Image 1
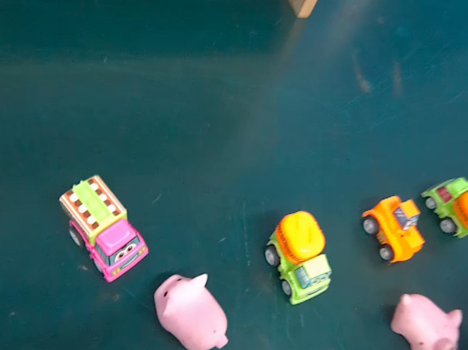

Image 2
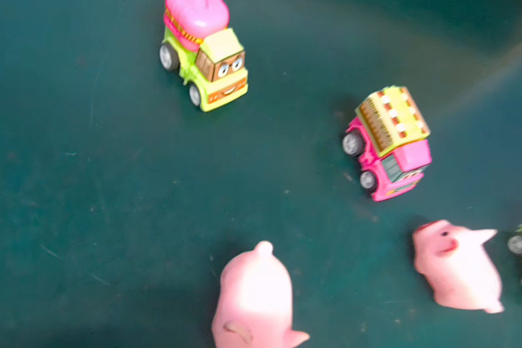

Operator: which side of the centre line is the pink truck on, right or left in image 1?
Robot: Left
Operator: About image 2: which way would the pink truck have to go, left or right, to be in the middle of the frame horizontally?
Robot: Left
